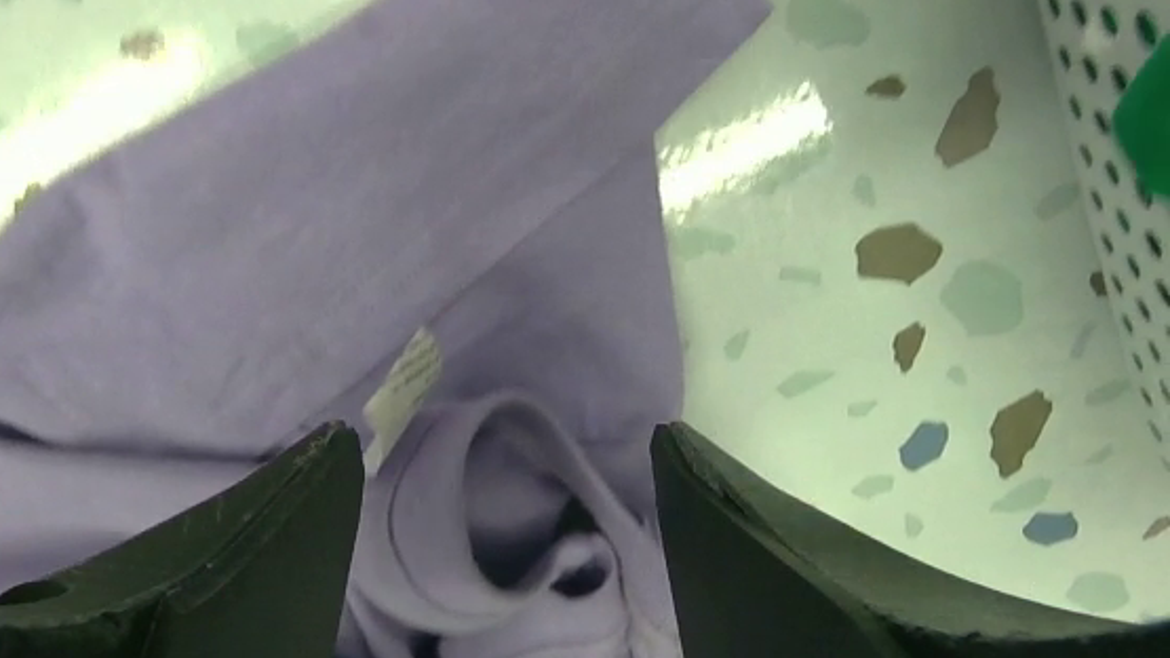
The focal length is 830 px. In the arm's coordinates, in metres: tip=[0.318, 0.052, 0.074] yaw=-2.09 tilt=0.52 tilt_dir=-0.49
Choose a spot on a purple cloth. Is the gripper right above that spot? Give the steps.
Purple cloth: at (211, 292)
Spot straight below the gripper: (510, 325)
Error right in the image ~ -0.072 m
Error up in the image ~ 0.009 m
Image right, in the arm's axes = (cos(yaw), sin(yaw)) = (cos(-2.09), sin(-2.09)) = (-0.496, -0.868)
Image up, in the arm's axes = (-sin(yaw), cos(yaw)) = (0.868, -0.496)
Move = error right * image right + error up * image up = -0.072 * (-0.496, -0.868) + 0.009 * (0.868, -0.496) = (0.044, 0.058) m
Goal = tip + move = (0.318, 0.052) + (0.044, 0.058) = (0.362, 0.110) m
Distance to move = sqrt(0.044**2 + 0.058**2) = 0.073 m
Lined up (within 0.02 m)? 0.073 >= 0.02, so no
